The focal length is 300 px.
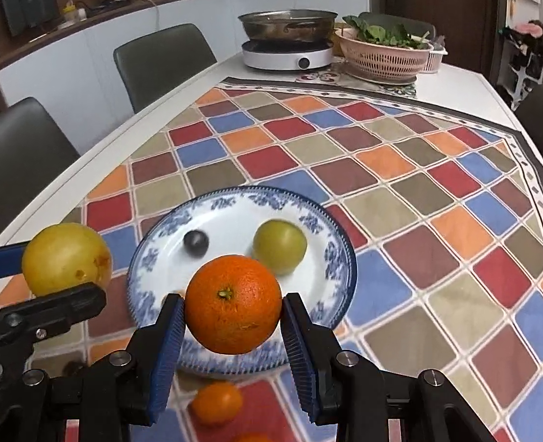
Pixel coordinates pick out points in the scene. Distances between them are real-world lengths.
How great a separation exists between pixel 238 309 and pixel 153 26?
141.6 cm

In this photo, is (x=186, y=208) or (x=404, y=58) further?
(x=404, y=58)

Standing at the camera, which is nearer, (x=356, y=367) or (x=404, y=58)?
(x=356, y=367)

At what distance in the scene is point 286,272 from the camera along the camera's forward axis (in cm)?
25.7

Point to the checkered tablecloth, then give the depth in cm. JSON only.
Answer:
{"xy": [424, 226], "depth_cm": 31.3}

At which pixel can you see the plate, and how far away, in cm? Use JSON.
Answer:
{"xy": [336, 270], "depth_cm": 26.6}

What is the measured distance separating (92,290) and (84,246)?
2.1cm

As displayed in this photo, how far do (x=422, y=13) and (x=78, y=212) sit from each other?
2319 millimetres

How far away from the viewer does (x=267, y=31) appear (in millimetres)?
634

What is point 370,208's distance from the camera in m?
0.34

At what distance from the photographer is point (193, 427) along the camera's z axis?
18.1cm

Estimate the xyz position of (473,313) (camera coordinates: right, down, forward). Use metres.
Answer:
(0.196, 0.086, 0.233)

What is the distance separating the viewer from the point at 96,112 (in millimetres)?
951

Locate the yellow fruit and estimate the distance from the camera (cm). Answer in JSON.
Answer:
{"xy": [67, 258], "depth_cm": 11.3}

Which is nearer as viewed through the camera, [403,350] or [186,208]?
[403,350]

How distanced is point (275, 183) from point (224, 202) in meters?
0.07

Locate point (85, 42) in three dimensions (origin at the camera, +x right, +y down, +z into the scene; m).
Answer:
(-0.650, -0.656, 0.802)

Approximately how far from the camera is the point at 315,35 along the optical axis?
62.1 cm

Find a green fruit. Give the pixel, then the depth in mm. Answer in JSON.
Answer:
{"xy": [280, 246], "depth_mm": 249}

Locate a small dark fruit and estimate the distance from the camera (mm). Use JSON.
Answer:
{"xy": [197, 243], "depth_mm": 286}

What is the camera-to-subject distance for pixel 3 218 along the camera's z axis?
56.5 cm

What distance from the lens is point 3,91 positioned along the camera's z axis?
57.7 cm
